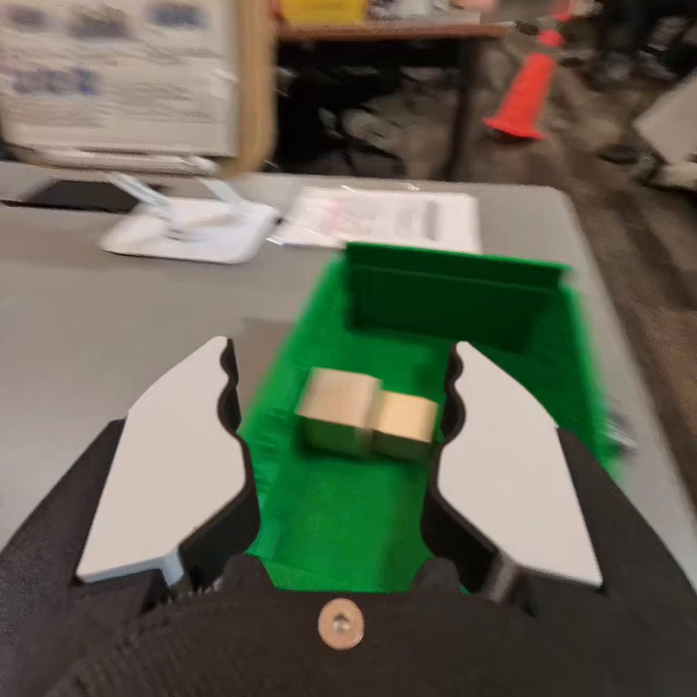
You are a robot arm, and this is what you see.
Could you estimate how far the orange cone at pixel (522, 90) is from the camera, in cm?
About 250.3 centimetres.
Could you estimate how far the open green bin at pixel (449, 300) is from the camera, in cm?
About 38.8 centimetres.
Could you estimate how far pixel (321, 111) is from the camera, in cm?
About 226.6 centimetres.
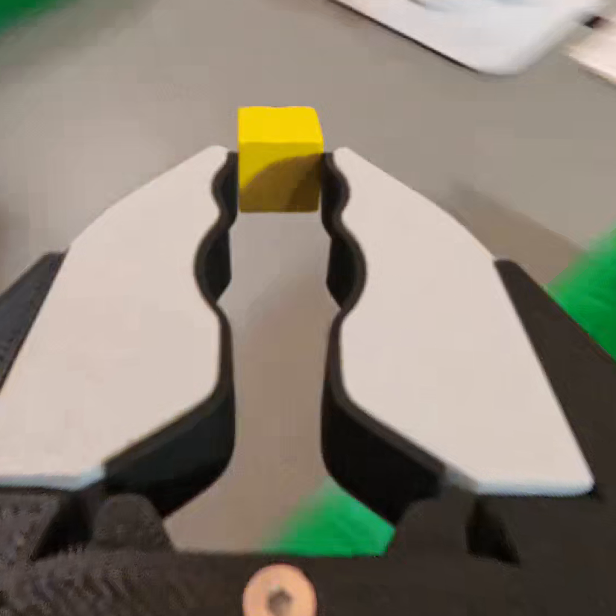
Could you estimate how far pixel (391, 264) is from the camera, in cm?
About 9.6 centimetres.
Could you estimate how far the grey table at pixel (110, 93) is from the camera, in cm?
About 45.8 centimetres.
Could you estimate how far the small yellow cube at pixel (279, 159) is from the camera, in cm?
About 13.5 centimetres.
